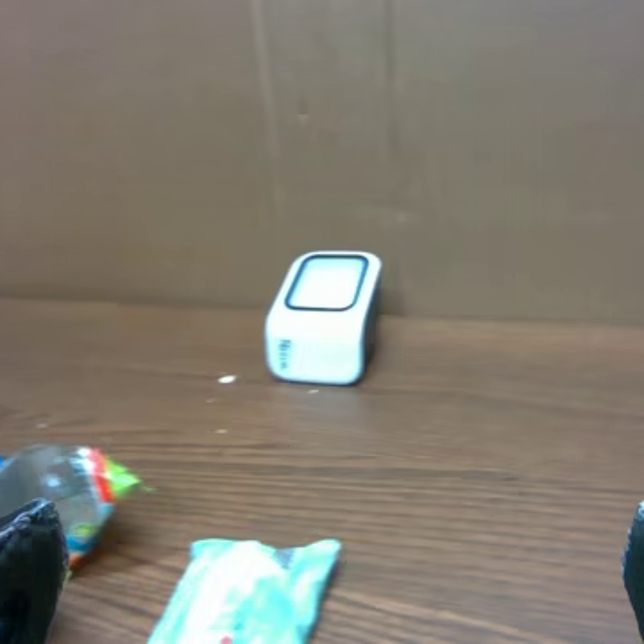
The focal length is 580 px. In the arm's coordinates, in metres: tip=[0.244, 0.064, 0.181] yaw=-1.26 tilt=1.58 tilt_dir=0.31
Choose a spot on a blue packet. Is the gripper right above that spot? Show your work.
Blue packet: pixel (249, 589)
Where the gripper would land: below the image
Error right in the image ≈ -0.061 m
Error up in the image ≈ 0.131 m
Image right, in the arm's axes = (cos(yaw), sin(yaw)) = (cos(-1.26), sin(-1.26)) = (0.306, -0.952)
Image up, in the arm's axes = (-sin(yaw), cos(yaw)) = (0.952, 0.306)
Move = error right × image right + error up × image up = -0.061 × (0.306, -0.952) + 0.131 × (0.952, 0.306) = (0.106, 0.098) m
Goal = tip + move = (0.244, 0.064) + (0.106, 0.098) = (0.350, 0.162) m
Distance to move = √(0.106² + 0.098²) = 0.144 m
Lined up (within 0.02 m)? 0.144 ≥ 0.02, so no
